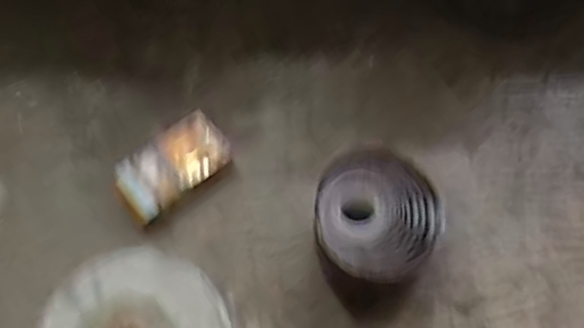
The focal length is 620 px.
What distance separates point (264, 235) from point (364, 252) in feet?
0.364

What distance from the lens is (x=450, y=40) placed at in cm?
63.1

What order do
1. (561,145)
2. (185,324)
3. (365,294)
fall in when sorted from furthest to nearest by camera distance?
(561,145) > (365,294) > (185,324)

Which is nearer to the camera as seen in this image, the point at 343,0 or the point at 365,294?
the point at 365,294

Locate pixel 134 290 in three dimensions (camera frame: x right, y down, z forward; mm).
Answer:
(-130, 104, 510)

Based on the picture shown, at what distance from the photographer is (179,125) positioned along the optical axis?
60.3 cm

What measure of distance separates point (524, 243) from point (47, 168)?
457 mm

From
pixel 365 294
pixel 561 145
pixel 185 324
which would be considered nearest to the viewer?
pixel 185 324

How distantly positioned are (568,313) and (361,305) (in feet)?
0.597

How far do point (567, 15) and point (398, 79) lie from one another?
212 mm

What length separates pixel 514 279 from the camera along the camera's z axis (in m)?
0.551

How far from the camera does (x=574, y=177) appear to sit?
597 millimetres

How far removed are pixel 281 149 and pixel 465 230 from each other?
7.45 inches

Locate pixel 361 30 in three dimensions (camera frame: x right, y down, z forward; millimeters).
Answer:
(72, -138, 638)

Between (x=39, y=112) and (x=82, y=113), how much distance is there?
45 millimetres

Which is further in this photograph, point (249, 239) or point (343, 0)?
point (343, 0)

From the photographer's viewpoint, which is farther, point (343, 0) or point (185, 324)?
point (343, 0)

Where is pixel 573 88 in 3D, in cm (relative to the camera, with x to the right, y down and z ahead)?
(29.0, -7.8, 63.6)

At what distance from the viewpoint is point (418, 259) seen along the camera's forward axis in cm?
50.2

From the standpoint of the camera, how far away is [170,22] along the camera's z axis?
672 millimetres

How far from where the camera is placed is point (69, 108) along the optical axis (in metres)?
0.631

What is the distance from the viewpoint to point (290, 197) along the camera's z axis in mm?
588

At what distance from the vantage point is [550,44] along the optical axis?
2.225 feet
